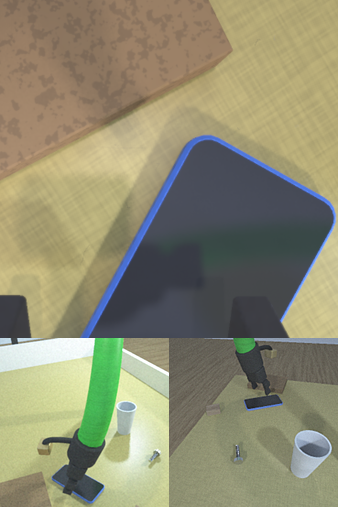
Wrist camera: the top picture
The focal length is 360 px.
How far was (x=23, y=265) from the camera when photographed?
0.14 metres

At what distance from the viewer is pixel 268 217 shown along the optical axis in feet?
0.51

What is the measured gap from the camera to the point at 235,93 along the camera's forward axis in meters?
0.16

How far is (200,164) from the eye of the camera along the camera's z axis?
0.15 metres

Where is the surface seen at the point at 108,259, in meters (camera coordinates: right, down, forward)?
(-0.026, 0.039, 0.151)

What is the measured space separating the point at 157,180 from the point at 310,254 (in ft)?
0.23

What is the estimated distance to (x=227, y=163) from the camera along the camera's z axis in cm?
15.2

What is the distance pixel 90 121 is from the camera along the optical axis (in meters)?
0.13

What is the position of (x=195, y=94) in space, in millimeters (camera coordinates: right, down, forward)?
(11, -31, 158)

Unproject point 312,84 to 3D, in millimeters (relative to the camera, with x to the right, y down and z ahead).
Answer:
(61, -36, 167)

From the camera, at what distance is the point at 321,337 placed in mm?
168

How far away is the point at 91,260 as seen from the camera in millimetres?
150

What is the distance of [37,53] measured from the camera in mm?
125
